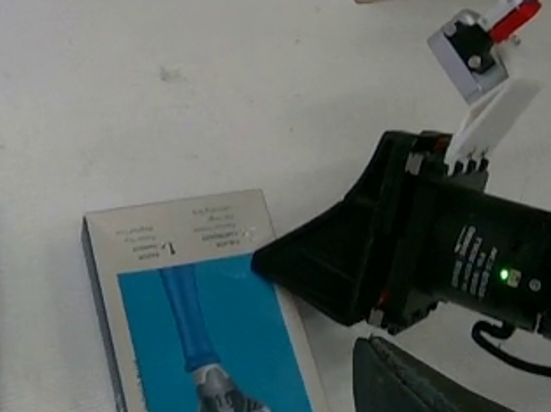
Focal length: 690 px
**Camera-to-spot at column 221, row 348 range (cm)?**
38.0 cm.

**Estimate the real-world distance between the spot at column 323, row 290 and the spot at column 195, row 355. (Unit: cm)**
7.8 cm.

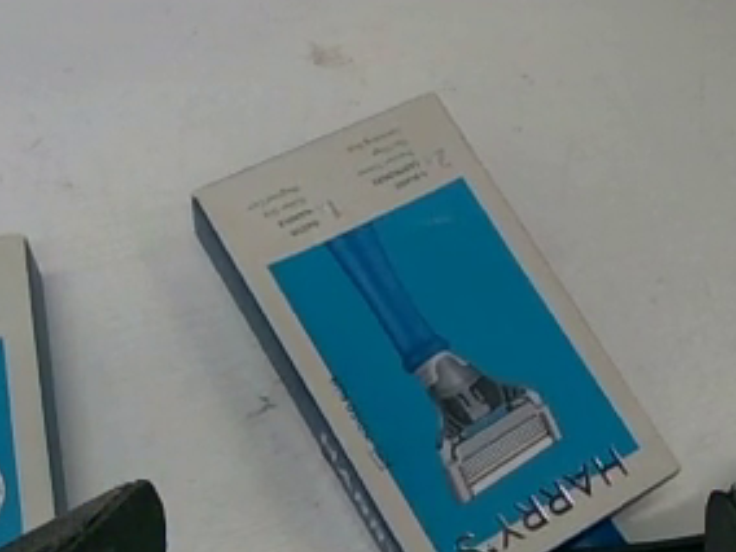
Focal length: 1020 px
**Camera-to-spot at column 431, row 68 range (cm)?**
48.9 cm.

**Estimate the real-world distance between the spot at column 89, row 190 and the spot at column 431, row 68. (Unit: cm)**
16.5 cm.

